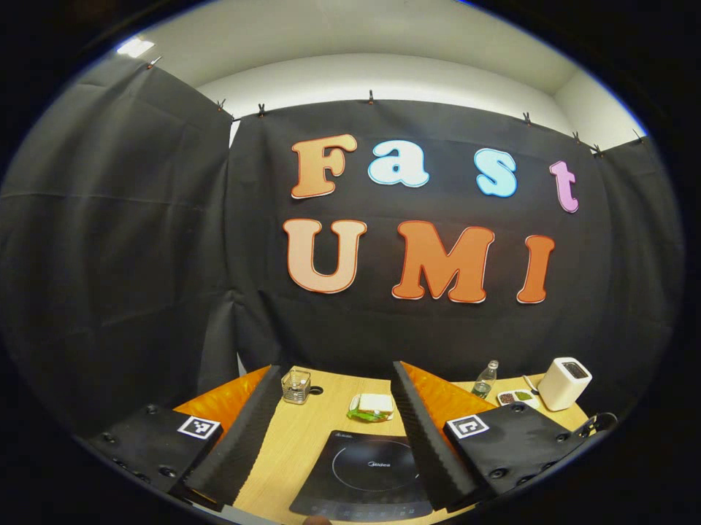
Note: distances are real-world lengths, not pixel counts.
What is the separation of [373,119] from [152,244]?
105.4 cm

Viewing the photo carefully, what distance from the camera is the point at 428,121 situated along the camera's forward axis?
0.807 metres

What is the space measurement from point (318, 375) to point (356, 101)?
1.422m

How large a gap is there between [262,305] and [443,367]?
2.900ft

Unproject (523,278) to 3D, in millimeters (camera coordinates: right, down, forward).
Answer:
(681, 66, 734)

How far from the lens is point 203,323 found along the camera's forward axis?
81.3 centimetres

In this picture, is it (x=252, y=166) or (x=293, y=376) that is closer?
(x=293, y=376)

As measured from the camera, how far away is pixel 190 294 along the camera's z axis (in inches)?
29.86

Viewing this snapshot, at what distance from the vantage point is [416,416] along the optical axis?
0.082 metres

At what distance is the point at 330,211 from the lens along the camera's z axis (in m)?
0.916

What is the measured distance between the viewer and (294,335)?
38.15 inches

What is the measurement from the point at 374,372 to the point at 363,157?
3.376ft

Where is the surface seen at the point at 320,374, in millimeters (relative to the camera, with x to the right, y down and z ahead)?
(-118, 525, 856)

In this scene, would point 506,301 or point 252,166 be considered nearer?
point 506,301

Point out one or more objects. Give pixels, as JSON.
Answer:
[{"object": "cooktop", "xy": [370, 474]}]

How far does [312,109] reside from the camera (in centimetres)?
92.9

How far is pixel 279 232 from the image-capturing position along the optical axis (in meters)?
0.982
